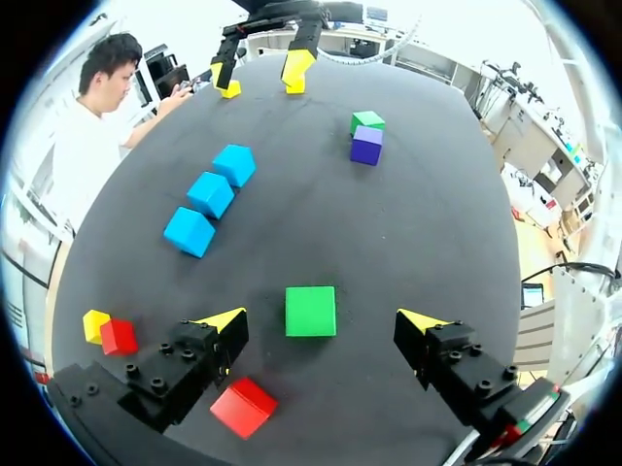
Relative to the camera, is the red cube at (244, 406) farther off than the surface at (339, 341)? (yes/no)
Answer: no
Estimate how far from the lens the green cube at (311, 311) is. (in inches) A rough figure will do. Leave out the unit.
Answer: 5
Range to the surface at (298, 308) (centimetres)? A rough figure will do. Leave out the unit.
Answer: 12
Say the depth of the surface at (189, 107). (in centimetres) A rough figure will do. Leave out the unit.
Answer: 31
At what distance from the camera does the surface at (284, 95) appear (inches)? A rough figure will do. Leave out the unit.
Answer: 12
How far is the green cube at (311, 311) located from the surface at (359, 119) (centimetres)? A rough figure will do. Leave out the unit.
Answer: 21
